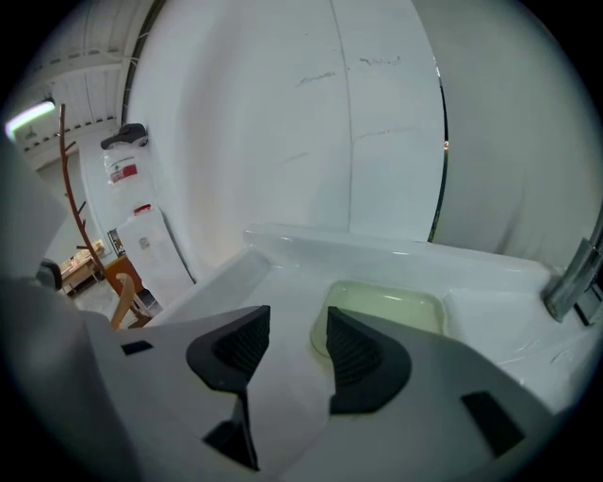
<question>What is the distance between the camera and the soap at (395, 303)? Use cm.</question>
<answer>12.4 cm</answer>
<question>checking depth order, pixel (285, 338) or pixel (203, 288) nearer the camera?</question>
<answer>Pixel (285, 338)</answer>
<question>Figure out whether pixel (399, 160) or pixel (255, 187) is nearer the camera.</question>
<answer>Pixel (399, 160)</answer>
